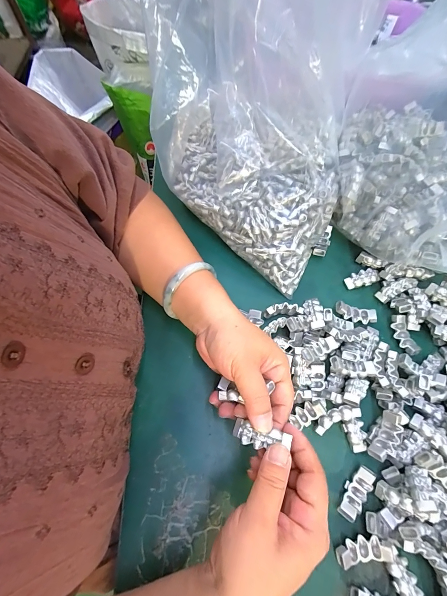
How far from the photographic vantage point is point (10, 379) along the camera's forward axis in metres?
0.163

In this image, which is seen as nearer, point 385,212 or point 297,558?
point 297,558

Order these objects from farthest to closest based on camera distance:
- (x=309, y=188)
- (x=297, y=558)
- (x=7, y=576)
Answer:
(x=309, y=188), (x=297, y=558), (x=7, y=576)

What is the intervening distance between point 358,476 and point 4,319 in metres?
0.320

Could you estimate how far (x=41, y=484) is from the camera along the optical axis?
0.526 ft

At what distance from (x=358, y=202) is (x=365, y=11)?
0.625 feet

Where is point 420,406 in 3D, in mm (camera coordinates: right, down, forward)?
(206, 113, 295)

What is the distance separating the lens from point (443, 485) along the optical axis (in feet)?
0.869

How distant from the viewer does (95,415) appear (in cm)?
19.7

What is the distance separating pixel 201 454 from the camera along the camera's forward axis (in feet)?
0.932

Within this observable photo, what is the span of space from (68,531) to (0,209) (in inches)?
7.66

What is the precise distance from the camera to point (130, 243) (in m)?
0.293

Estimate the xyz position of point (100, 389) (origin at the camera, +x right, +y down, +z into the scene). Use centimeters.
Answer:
(-8.8, 6.6, 20.3)

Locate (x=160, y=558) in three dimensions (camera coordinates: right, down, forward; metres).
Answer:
(-0.056, 0.231, 0.251)

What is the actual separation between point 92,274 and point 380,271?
332 mm

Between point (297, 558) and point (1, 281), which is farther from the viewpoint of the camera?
point (297, 558)

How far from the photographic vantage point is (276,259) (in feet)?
1.074

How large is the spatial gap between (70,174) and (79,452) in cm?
19.4

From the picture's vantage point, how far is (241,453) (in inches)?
11.31

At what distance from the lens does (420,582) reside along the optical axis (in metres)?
0.251

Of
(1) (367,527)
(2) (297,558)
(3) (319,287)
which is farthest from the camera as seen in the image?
(3) (319,287)

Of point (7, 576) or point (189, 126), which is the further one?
point (189, 126)

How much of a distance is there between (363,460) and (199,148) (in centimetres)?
41.0
